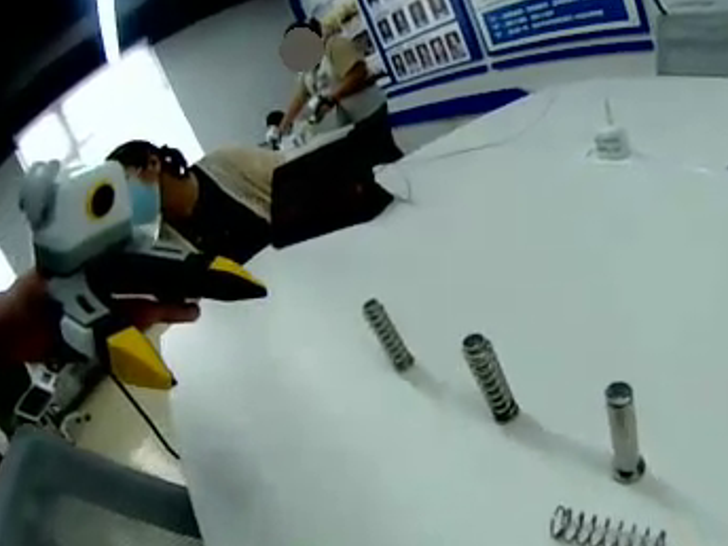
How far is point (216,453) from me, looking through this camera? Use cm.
Estimated at 35.4 centimeters.

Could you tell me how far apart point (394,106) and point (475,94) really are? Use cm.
roughly 108.8 centimeters

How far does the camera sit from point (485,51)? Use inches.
106.6 inches or so.

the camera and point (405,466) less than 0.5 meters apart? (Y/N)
Y

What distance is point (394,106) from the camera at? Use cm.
Depth: 396.5 centimeters.

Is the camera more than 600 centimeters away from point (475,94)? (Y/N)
N

